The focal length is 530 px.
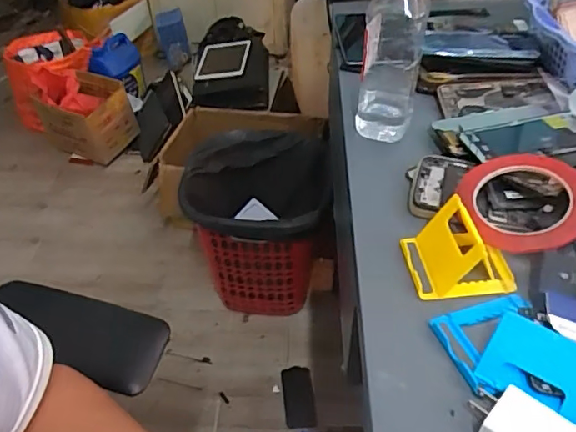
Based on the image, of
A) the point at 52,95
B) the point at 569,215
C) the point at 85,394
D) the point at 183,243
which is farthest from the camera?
the point at 52,95

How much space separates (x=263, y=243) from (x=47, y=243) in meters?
0.78

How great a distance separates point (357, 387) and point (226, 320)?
1.215 ft

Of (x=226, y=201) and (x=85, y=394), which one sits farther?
(x=226, y=201)

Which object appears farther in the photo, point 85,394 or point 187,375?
point 187,375

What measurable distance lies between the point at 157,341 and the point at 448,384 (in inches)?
11.77

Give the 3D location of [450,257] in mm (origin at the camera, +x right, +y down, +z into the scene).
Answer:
(137, 35, 455)

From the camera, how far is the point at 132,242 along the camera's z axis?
153.3 cm

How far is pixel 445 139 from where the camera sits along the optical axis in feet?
1.97

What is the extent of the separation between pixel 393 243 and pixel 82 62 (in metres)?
1.71

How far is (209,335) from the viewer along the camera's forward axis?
4.314 ft

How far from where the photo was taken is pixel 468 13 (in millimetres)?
837

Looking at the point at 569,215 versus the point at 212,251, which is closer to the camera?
the point at 569,215

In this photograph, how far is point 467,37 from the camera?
74.0 cm

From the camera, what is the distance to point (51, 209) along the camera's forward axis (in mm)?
1642

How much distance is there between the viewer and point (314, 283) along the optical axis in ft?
4.73

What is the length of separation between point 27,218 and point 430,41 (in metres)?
1.38

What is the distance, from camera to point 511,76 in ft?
2.24

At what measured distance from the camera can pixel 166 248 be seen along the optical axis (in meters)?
1.51

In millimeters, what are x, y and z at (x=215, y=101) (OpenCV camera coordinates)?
(-238, -376, 1723)

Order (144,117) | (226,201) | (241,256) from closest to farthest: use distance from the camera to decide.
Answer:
(241,256) < (226,201) < (144,117)

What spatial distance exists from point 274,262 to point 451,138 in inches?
25.19

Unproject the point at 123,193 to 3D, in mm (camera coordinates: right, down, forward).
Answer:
(-533, -72, 1688)
